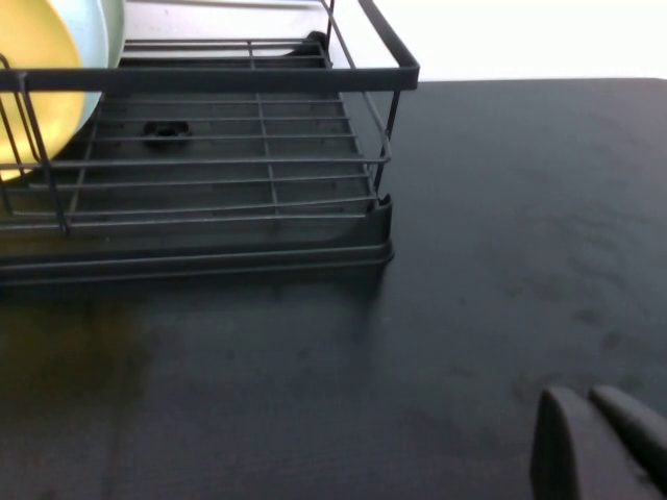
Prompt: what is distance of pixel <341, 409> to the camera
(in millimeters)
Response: 322

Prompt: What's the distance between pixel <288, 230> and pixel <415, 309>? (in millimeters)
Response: 97

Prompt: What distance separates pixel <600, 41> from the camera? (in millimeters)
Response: 669

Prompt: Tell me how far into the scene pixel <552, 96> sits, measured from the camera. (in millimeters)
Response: 623

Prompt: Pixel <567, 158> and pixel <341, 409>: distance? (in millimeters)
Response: 330

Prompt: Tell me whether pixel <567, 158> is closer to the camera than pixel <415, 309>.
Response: No.

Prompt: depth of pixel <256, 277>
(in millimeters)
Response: 389

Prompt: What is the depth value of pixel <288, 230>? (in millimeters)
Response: 409

